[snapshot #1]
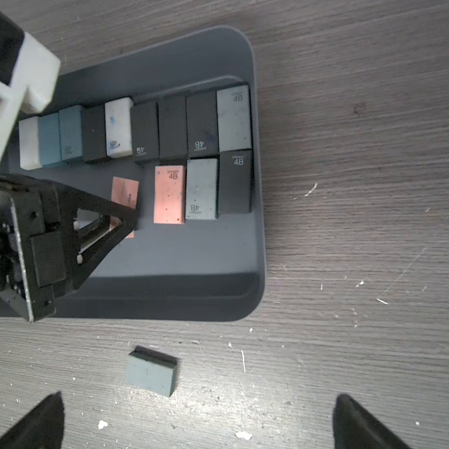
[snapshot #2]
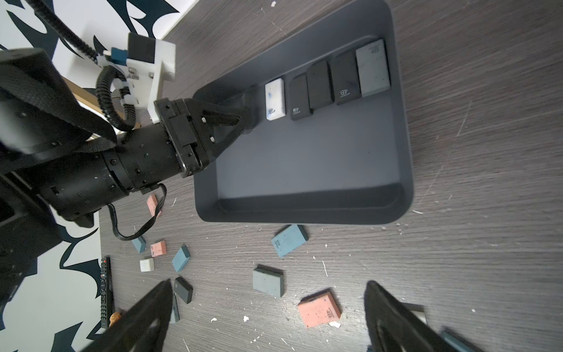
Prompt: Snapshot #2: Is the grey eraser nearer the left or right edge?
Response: right

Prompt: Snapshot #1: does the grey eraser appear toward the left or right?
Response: left

